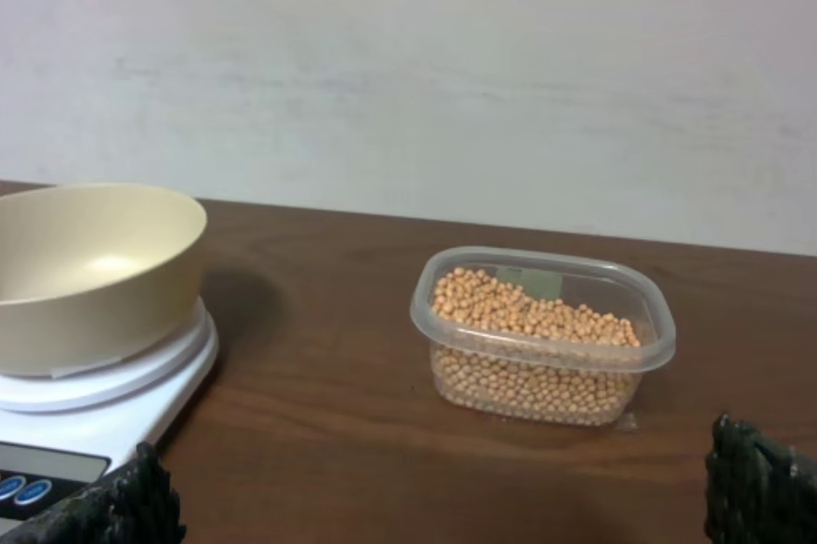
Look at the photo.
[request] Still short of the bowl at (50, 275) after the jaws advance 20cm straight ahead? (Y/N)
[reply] Y
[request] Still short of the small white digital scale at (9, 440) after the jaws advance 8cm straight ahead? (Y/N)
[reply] Y
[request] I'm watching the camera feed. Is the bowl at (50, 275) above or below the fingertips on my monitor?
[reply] above
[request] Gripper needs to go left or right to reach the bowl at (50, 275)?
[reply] left
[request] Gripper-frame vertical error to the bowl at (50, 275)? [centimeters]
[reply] down 7.3
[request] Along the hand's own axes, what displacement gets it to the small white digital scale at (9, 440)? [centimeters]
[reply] left 22.3, then down 11.8, then forward 15.5
